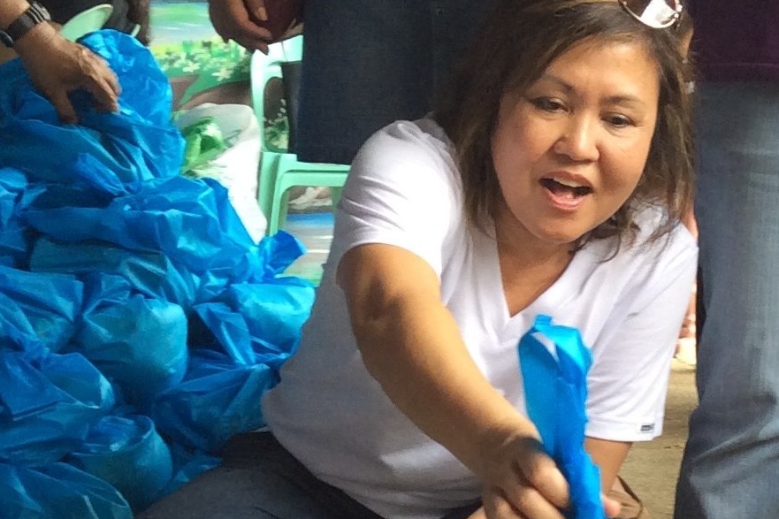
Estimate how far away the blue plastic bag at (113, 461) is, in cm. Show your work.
Endpoints: (89, 428), (171, 488)
Physical size ~ 14.1 cm
Apparent size = sqrt((171 - 89)**2 + (488 - 428)**2) = 102 px
Focal length ~ 1580 px
Distance from the camera = focal length * physical size / apparent size = 1580 * 14.1 / 102 = 218.4 cm
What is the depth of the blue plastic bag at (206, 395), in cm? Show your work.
Endpoints: (160, 394), (261, 424)
Physical size ~ 15.8 cm
Apparent size = sqrt((261 - 160)**2 + (424 - 394)**2) = 105 px
Distance from the camera = focal length * physical size / apparent size = 1580 * 15.8 / 105 = 237.8 cm
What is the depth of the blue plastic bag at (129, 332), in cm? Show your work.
Endpoints: (127, 281), (128, 401)
Physical size ~ 17.7 cm
Apparent size = sqrt((128 - 127)**2 + (401 - 281)**2) = 120 px
Distance from the camera = focal length * physical size / apparent size = 1580 * 17.7 / 120 = 233.1 cm
